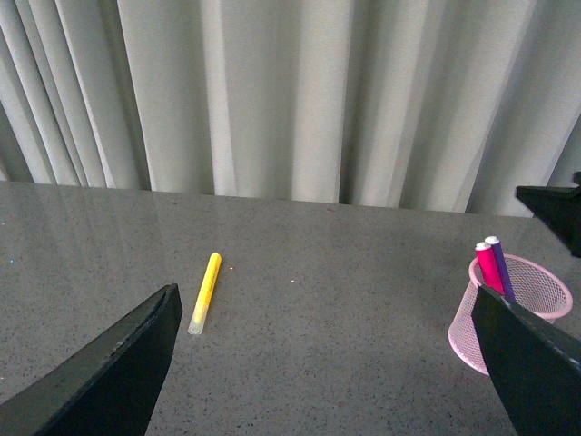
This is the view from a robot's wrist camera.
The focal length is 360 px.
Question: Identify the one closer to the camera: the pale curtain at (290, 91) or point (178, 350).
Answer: Point (178, 350)

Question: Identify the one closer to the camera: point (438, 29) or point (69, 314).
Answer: Point (69, 314)

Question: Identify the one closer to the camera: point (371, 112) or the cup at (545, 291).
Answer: The cup at (545, 291)

